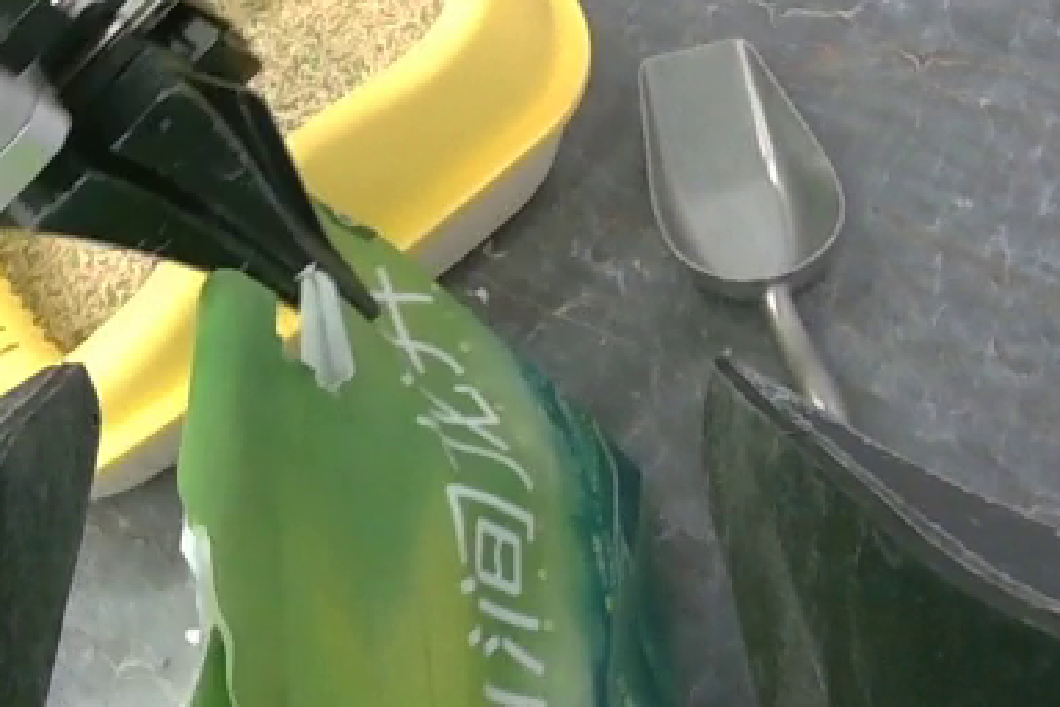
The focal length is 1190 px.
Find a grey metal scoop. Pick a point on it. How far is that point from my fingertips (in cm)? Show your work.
Where the fingertips would meet: pixel (395, 392), depth ≈ 14.9 cm
Grey metal scoop: pixel (738, 167), depth ≈ 57.4 cm
Forward = object depth - fingertip depth = 57.4 - 14.9 = 42.5 cm
Right of the fingertips ≈ 15.9 cm
Down from the fingertips ≈ -5.8 cm
Total distance = sqrt(forward^2 + right^2 + down^2) = sqrt(42.5^2 + 15.9^2 + (-5.8)^2) = 45.7 cm
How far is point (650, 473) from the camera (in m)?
0.515
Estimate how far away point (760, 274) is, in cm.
54.3
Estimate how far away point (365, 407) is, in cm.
31.0
